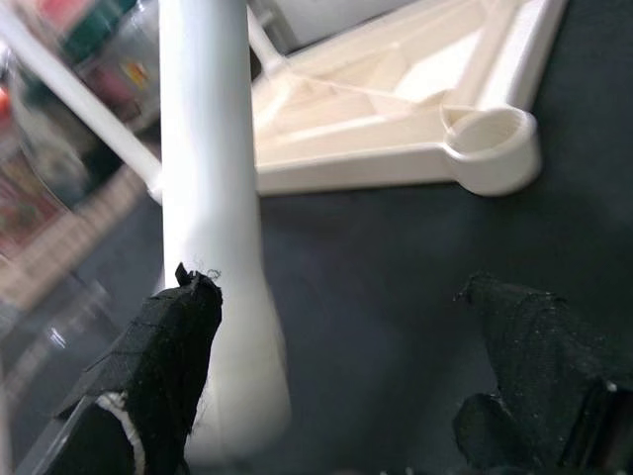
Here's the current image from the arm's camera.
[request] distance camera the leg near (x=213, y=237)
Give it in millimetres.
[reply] Around 138 millimetres.
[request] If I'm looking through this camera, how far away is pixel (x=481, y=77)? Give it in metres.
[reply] Somewhere near 0.318 metres.
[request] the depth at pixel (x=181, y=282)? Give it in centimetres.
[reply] Maybe 10.3 centimetres.
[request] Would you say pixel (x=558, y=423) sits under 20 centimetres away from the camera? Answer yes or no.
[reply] yes
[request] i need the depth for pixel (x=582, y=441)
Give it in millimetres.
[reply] About 64 millimetres.
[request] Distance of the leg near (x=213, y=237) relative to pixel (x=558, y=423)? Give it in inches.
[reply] Looks like 4.3 inches.
